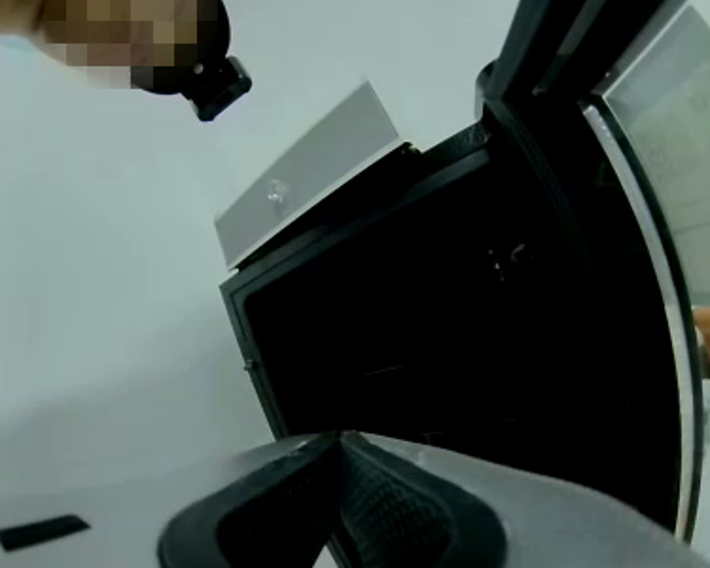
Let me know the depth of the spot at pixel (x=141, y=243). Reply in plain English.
In camera coordinates, the spot at pixel (x=141, y=243) has a depth of 0.566 m.
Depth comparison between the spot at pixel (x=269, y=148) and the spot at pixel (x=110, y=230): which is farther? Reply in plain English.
Of the two, the spot at pixel (x=269, y=148) and the spot at pixel (x=110, y=230), the farther is the spot at pixel (x=269, y=148).
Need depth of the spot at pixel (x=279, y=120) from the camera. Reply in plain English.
In camera coordinates, the spot at pixel (x=279, y=120) has a depth of 0.690 m.
